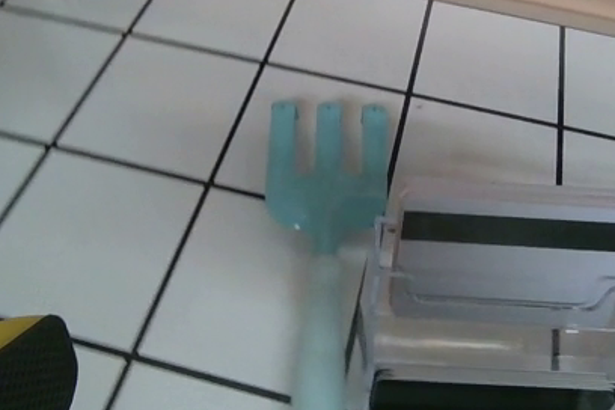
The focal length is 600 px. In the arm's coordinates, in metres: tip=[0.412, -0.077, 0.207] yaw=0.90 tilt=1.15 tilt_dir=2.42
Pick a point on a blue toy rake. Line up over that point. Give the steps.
Blue toy rake: pixel (323, 216)
Spot straight below the gripper: below the picture
Error right in the picture ≈ -0.001 m
Error up in the picture ≈ 0.127 m
Picture right, in the arm's axes = (cos(yaw), sin(yaw)) = (cos(0.90), sin(0.90)) = (0.622, 0.783)
Picture up, in the arm's axes = (-sin(yaw), cos(yaw)) = (-0.783, 0.622)
Move = error right × picture right + error up × picture up = -0.001 × (0.622, 0.783) + 0.127 × (-0.783, 0.622) = (-0.100, 0.078) m
Goal = tip + move = (0.412, -0.077) + (-0.100, 0.078) = (0.312, 0.001) m
Length of the move = √((-0.100)² + 0.078²) = 0.127 m
Lined up before the move (within 0.02 m)? 0.127 ≥ 0.02, so no
